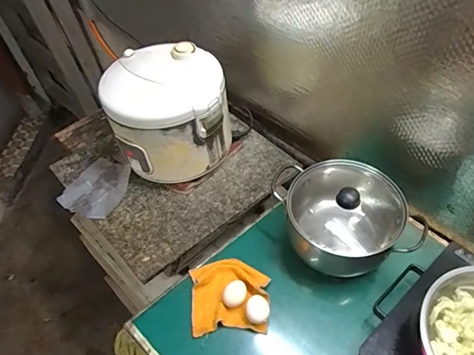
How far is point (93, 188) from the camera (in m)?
0.90
